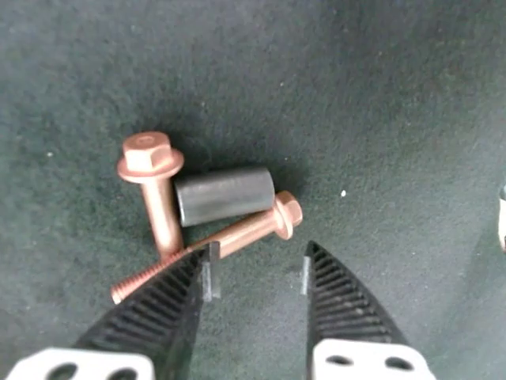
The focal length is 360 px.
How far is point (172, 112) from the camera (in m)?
0.13
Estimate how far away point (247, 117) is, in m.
0.14
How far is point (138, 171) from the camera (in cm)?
12.4
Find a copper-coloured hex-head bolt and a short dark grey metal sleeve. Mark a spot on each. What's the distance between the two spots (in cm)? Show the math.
Copper-coloured hex-head bolt: at (160, 207), depth ≈ 13.3 cm
Short dark grey metal sleeve: at (223, 194), depth ≈ 13.7 cm
Difference in the image plane ≈ 2.4 cm
Depth difference = 13.7 − 13.3 = 0.4 cm
Distance = √(difference in the image plane² + depth difference²) = √(2.4² + 0.4²) = 2.4 cm
